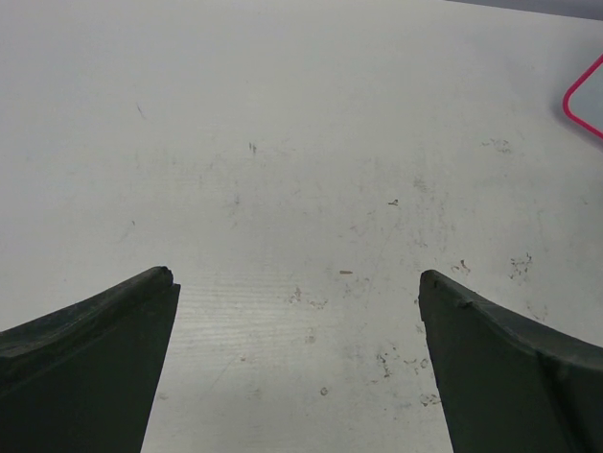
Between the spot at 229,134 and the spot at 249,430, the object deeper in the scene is the spot at 229,134.
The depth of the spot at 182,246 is 38.2 centimeters.
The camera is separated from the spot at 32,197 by 37.3 centimeters.
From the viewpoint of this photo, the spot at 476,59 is 50.6 centimeters away.
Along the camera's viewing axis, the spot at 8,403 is 6.9 centimeters out.
